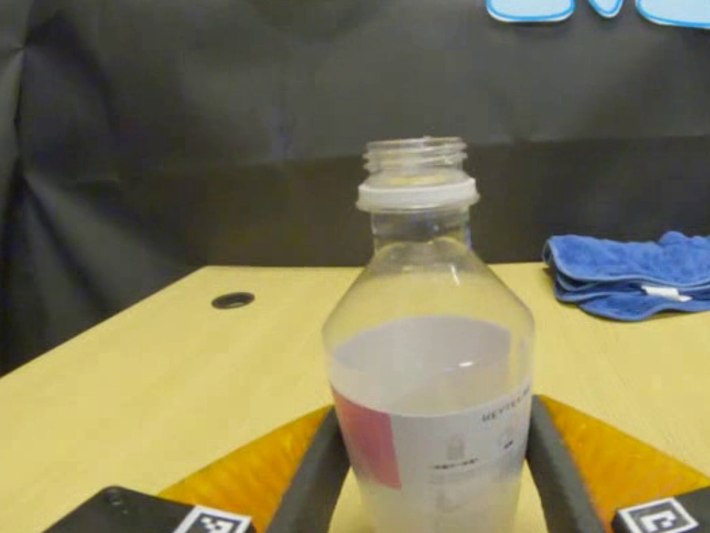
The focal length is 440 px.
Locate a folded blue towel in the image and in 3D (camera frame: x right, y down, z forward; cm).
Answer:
(676, 269), at (37.3, 1.6, 40.5)

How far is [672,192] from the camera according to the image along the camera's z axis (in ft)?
1.550

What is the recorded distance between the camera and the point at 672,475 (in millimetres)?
73

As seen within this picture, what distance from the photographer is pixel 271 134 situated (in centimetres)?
57.7

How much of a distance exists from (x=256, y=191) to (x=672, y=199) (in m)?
0.607

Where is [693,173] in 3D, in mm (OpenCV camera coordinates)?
(466, -136, 453)

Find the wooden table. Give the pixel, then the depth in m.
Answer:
(126, 388), 0.353 m

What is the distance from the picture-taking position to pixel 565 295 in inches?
17.21

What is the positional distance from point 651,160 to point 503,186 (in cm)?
21.5

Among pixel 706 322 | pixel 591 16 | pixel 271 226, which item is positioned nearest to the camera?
pixel 706 322

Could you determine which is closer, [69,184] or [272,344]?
[272,344]

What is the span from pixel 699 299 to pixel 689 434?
25.6 cm

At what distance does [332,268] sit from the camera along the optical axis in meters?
0.643

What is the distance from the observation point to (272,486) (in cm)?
9.9

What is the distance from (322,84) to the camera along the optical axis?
535 mm

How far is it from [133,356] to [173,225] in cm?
32.8

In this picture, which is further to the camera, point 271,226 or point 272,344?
point 271,226

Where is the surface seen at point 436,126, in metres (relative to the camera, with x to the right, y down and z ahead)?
(0.101, -0.203, 0.519)

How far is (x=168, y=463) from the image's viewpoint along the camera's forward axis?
249mm
